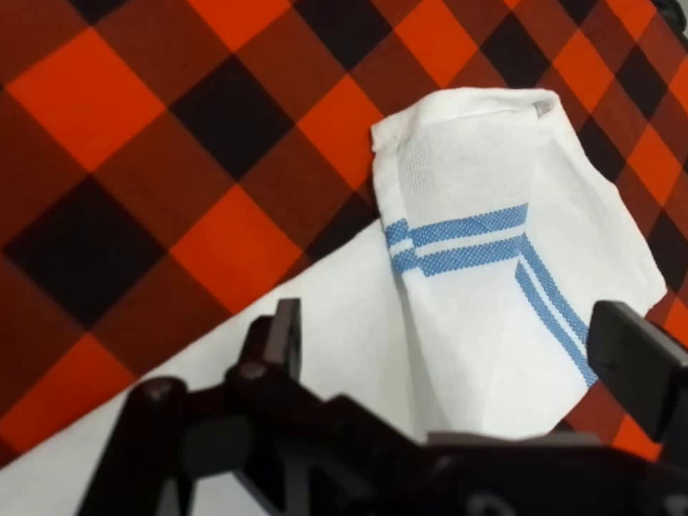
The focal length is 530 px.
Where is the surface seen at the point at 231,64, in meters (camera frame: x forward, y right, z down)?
(0.227, -0.048, -0.084)

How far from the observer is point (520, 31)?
0.309 metres

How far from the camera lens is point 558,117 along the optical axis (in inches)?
11.92

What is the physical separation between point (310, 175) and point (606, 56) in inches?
9.15

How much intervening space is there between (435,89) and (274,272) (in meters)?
0.133

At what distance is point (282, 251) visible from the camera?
0.224 m

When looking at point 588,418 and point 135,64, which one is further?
point 588,418

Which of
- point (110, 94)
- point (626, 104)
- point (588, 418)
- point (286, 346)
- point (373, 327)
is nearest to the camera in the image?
point (286, 346)

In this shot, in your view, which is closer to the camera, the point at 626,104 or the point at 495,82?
the point at 495,82

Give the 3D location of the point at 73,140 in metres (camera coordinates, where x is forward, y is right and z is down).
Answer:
(0.195, -0.100, -0.044)

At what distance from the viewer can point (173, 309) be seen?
201mm

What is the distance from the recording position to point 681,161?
1.182 ft

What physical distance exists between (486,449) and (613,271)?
24.9 cm

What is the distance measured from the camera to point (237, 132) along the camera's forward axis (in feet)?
0.733

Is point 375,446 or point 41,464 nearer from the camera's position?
point 375,446

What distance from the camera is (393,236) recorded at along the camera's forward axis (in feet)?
0.791

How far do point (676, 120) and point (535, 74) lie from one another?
130 millimetres

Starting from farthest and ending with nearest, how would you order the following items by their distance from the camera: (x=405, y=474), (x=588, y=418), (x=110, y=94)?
(x=588, y=418) → (x=110, y=94) → (x=405, y=474)

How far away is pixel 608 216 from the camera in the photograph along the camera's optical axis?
0.309 m

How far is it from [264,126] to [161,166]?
0.158 ft

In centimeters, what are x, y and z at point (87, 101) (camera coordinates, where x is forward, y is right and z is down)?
(19.9, -9.7, -5.9)

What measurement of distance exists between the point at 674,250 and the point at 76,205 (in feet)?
1.135

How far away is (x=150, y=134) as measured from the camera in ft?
0.681
